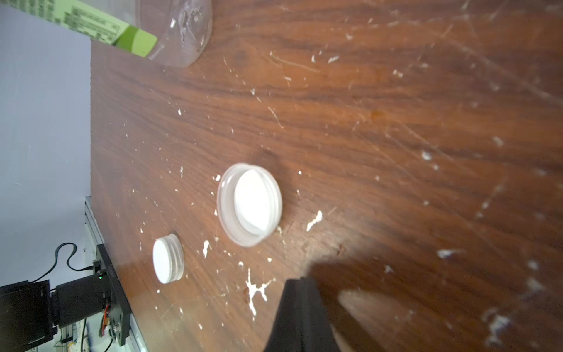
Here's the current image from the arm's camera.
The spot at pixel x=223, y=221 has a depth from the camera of 12.3 cm.
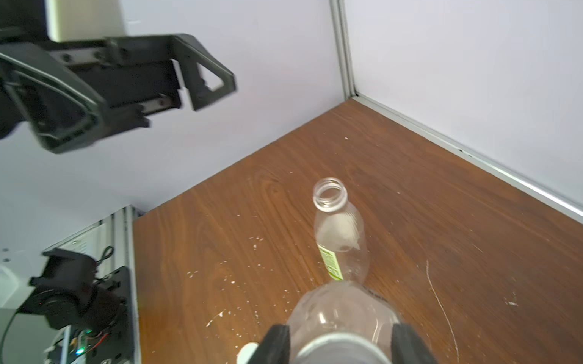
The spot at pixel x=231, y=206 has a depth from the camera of 65.1 cm.
